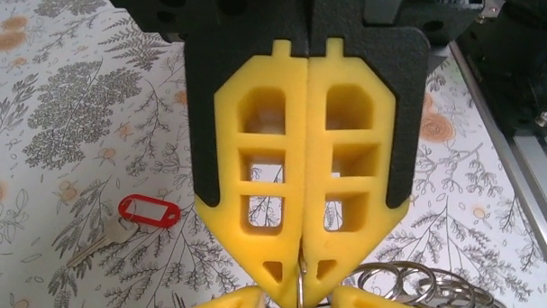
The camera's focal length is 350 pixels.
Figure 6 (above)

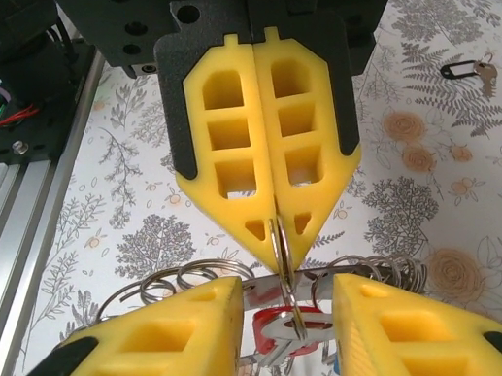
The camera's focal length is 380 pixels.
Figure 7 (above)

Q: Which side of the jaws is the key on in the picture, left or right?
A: right
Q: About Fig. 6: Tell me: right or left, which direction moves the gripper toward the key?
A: left
